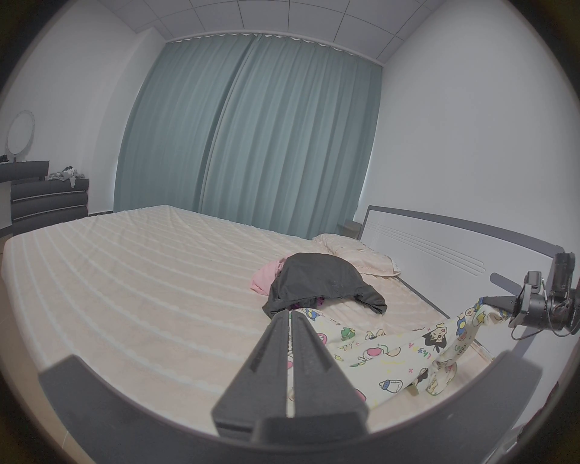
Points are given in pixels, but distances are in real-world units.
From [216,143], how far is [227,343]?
5.861 feet

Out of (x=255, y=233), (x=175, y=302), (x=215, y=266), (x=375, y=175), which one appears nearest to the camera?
(x=175, y=302)

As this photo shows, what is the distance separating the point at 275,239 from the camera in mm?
1134

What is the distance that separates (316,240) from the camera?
55.51 inches

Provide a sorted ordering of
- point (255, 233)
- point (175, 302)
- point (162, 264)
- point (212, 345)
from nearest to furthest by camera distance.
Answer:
1. point (212, 345)
2. point (175, 302)
3. point (162, 264)
4. point (255, 233)

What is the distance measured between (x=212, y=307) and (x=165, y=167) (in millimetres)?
1908

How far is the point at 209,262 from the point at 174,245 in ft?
0.693

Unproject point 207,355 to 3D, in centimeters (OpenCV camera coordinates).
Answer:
(-15.7, 23.8, 23.0)

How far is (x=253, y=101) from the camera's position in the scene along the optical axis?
1.386m

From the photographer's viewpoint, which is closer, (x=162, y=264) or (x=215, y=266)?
(x=162, y=264)

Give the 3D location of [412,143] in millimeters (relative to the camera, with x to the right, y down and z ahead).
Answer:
(957, -685, 918)

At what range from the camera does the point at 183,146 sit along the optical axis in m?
1.425

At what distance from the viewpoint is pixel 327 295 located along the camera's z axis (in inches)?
18.34

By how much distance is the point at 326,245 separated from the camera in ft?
3.895

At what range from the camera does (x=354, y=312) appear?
479mm

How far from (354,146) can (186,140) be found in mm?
1904

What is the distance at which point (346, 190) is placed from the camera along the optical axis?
5.625 ft

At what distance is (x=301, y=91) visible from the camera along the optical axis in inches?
54.30

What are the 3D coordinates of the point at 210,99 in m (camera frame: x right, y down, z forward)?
(-0.889, -1.507, 1.329)

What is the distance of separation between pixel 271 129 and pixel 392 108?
130.8 centimetres

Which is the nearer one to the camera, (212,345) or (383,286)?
(212,345)

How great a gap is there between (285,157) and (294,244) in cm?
96.6

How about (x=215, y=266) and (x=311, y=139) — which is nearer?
(x=215, y=266)
